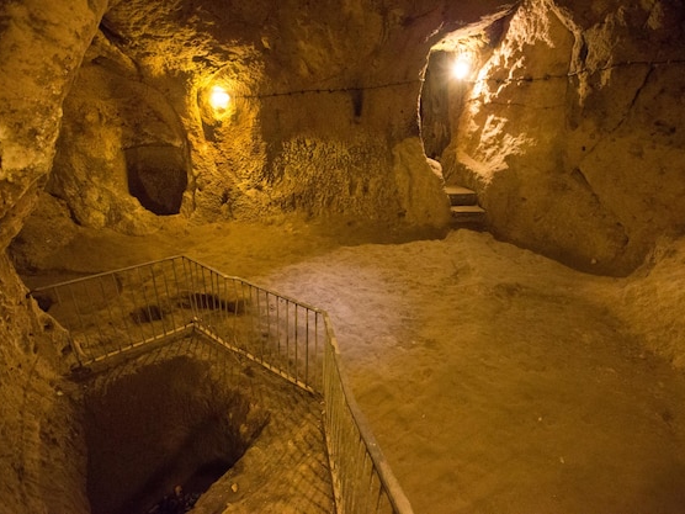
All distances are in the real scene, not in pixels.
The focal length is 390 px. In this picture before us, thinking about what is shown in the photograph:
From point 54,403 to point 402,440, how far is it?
4.04 m

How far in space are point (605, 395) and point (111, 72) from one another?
10070 millimetres

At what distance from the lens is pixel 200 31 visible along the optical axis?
7628mm

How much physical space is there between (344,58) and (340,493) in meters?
8.02

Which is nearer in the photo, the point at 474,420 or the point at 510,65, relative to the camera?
the point at 474,420

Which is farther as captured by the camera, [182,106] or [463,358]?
[182,106]

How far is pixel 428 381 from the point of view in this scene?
458cm

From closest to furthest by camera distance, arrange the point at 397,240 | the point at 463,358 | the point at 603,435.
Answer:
the point at 603,435, the point at 463,358, the point at 397,240

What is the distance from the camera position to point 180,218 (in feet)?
30.6

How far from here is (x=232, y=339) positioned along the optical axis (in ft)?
18.1

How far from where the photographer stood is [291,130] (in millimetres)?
9131

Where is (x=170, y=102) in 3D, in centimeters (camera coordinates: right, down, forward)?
(-366, -328, 846)

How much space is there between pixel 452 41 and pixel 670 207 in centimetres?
656

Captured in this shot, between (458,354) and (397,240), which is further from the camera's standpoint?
(397,240)

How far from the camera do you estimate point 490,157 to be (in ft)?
30.9

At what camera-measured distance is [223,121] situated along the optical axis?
8.89m

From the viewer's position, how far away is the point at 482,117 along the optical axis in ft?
32.3

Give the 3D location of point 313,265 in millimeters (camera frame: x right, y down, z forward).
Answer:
(-569, 173, 7816)

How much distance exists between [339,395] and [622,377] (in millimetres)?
3592

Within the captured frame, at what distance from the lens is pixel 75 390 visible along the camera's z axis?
195 inches

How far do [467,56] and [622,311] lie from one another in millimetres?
7806

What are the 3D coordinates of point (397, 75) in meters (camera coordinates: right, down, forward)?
(1.22, -4.00, 8.65)

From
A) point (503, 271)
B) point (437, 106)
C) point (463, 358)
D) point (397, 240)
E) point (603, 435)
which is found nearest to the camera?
point (603, 435)
